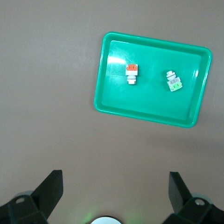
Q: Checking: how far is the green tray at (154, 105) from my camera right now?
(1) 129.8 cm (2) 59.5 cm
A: (2) 59.5 cm
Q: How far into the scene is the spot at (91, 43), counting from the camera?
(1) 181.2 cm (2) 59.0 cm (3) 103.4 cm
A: (2) 59.0 cm
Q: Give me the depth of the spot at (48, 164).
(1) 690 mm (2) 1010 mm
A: (1) 690 mm
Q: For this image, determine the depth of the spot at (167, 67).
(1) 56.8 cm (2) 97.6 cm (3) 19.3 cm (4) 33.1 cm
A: (1) 56.8 cm
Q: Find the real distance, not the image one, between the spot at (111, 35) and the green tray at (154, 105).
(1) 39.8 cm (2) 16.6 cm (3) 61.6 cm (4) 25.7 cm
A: (4) 25.7 cm
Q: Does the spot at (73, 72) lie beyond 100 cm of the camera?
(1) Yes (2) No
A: (2) No
